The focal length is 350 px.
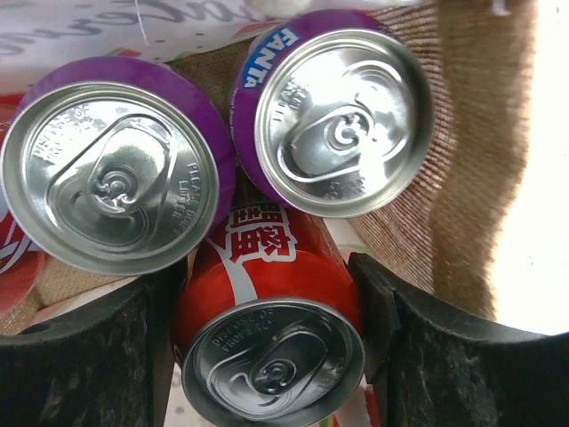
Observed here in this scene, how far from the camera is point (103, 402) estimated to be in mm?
70

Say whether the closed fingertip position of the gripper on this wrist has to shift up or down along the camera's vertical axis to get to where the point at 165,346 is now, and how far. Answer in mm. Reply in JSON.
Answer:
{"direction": "down", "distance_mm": 22}

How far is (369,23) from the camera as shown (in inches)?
3.74

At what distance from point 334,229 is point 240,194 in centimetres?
9.3

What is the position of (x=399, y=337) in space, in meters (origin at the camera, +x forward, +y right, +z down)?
(0.085, 0.028, 0.030)

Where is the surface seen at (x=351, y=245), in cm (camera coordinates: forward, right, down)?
(20.4, 3.8, 1.8)

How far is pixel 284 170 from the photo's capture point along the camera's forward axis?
0.10 meters

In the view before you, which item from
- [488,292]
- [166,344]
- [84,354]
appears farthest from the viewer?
[166,344]

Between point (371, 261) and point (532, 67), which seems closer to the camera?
point (532, 67)

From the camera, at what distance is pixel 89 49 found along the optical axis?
12.3 centimetres

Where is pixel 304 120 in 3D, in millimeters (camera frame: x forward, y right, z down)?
(99, 5, -27)

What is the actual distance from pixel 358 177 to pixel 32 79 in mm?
131

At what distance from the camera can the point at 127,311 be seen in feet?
0.28

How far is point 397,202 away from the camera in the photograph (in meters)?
0.13

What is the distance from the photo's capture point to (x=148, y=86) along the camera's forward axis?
9.0 cm

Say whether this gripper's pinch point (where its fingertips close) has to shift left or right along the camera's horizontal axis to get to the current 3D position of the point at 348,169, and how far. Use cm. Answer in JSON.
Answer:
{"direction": "right", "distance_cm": 2.6}

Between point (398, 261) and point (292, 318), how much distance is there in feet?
0.22

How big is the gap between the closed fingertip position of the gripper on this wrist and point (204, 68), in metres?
0.11

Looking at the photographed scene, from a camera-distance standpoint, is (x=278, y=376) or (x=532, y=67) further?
(x=278, y=376)

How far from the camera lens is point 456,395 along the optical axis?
61mm

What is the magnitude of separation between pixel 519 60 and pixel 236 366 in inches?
3.89

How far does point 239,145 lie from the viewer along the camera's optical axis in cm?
10.6

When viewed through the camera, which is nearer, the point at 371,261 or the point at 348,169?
the point at 348,169

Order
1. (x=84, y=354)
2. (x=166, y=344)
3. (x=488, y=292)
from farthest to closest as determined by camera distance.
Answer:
1. (x=166, y=344)
2. (x=488, y=292)
3. (x=84, y=354)

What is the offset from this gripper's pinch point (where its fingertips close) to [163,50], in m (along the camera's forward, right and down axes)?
(0.001, -0.047, -0.090)

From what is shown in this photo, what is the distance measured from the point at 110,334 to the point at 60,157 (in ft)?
0.16

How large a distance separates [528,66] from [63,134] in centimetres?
10.4
